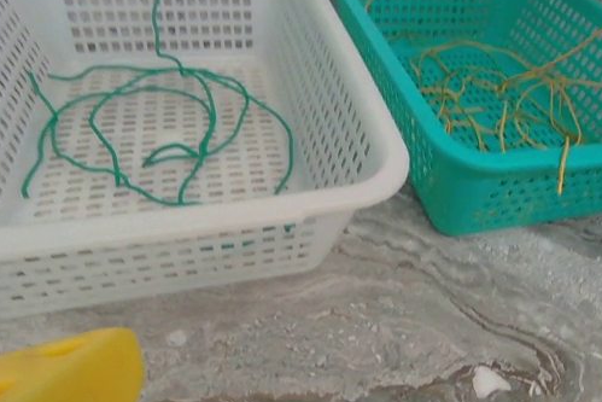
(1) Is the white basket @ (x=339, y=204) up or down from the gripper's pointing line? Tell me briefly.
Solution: Shift down.
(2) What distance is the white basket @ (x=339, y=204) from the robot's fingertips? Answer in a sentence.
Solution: From the fingertips, the distance to the white basket @ (x=339, y=204) comes to 13.0cm.
